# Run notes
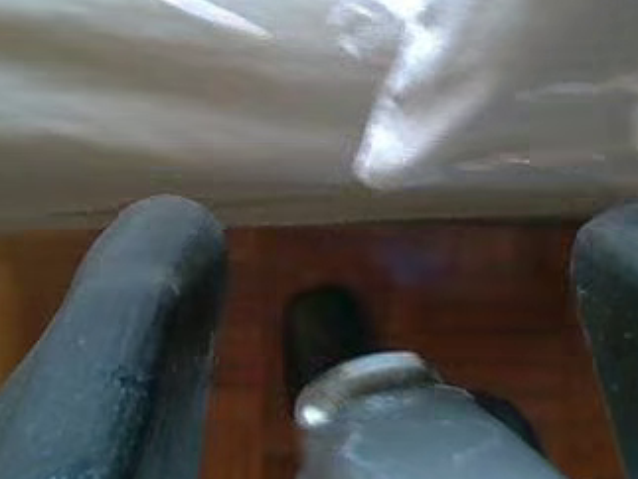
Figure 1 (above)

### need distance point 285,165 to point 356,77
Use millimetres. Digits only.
38

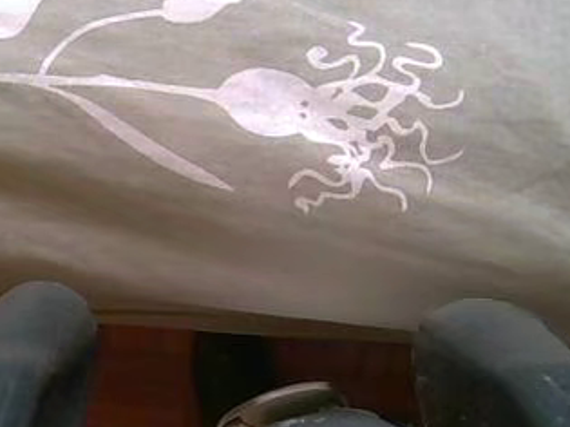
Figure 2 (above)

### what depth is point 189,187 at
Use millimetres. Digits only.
241

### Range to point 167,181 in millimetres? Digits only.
240

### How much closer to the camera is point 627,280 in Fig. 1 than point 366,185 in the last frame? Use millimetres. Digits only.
154

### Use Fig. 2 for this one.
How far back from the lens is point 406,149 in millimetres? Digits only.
244

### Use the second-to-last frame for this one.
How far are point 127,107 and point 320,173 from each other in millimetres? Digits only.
63

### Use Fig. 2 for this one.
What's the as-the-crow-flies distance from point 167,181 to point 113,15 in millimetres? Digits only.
55

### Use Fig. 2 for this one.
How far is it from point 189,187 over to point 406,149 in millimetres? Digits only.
71

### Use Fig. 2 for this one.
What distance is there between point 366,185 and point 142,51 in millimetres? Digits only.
83

